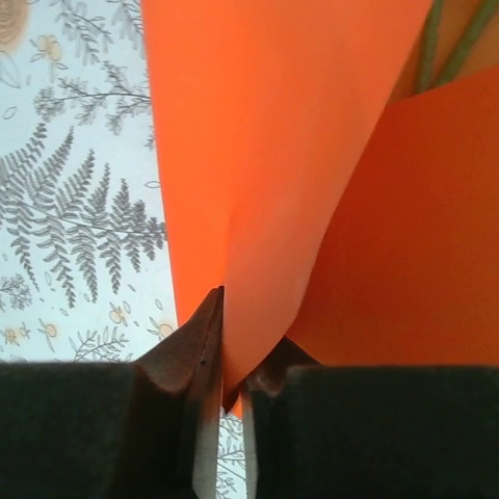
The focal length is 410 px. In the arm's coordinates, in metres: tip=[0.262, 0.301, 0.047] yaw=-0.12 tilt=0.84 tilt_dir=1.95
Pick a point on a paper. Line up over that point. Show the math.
Paper: at (439, 269)
Going straight down, the gripper lands at: (262, 283)
Error right in the picture ≈ 0.067 m
Error up in the picture ≈ 0.014 m
Picture right, in the arm's axes = (cos(yaw), sin(yaw)) = (cos(-0.12), sin(-0.12)) = (0.993, -0.120)
Picture up, in the arm's axes = (-sin(yaw), cos(yaw)) = (0.120, 0.993)
Move = error right × picture right + error up × picture up = 0.067 × (0.993, -0.120) + 0.014 × (0.120, 0.993) = (0.068, 0.006) m
New position = tip + move = (0.262, 0.301) + (0.068, 0.006) = (0.330, 0.307) m
Distance to move = √(0.068² + 0.006²) = 0.068 m
Lined up already (within 0.02 m)? 0.068 ≥ 0.02, so no
